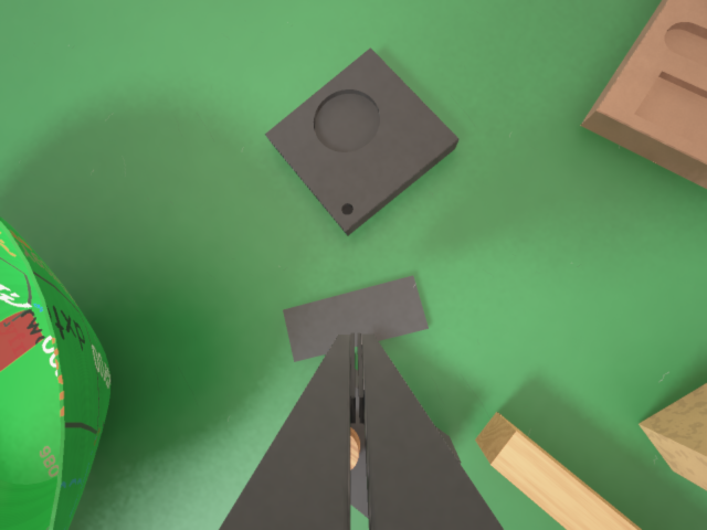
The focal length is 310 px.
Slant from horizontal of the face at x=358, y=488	0 degrees
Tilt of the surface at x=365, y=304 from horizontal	0 degrees
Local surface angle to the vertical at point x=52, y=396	90 degrees
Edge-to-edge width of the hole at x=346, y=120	3.8cm
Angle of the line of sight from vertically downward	10 degrees
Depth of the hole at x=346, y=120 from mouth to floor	0.4cm
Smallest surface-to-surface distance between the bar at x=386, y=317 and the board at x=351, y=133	3.1cm
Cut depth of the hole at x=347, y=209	0.5cm
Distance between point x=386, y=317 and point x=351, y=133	10.5cm
